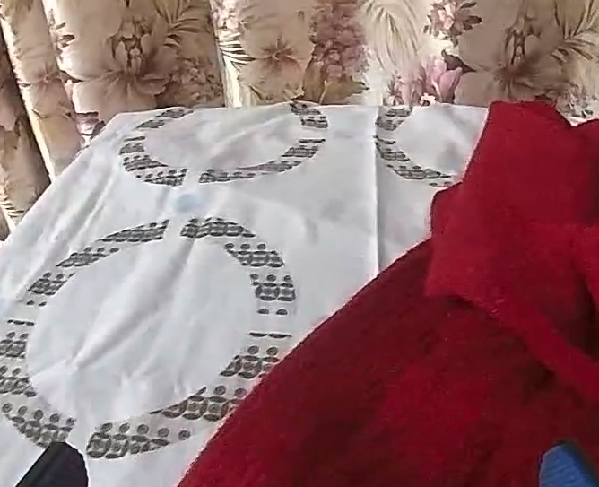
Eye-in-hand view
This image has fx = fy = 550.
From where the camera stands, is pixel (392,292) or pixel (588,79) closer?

pixel (392,292)

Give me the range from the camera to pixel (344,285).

11.5 inches

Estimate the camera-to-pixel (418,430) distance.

8.0 inches

